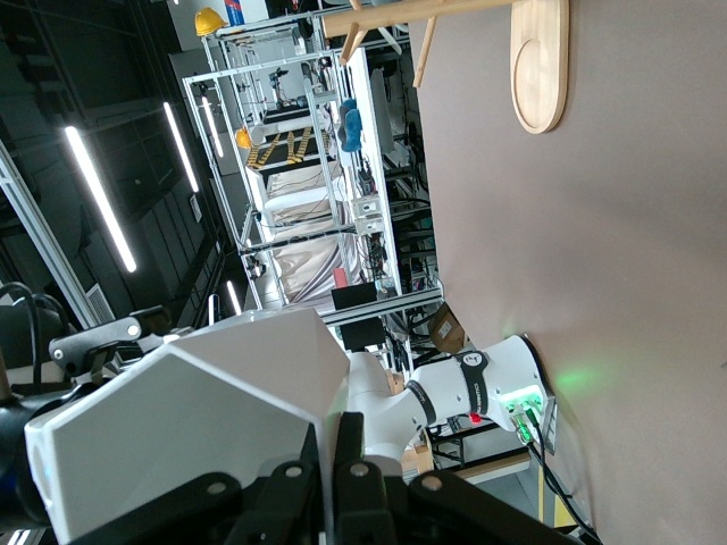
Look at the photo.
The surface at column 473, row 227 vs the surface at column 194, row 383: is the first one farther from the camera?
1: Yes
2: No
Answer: 1
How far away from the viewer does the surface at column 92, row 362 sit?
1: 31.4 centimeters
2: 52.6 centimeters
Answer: 1
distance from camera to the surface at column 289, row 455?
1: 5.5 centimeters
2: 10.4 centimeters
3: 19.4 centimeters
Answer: 3
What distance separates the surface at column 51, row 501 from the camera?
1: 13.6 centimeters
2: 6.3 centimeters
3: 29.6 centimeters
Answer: 1
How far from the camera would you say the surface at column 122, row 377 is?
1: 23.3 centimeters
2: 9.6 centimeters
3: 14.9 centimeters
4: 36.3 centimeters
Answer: 3
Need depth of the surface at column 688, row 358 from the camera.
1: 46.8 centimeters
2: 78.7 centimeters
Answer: 1
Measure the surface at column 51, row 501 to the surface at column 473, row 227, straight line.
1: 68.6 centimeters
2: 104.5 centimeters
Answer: 2
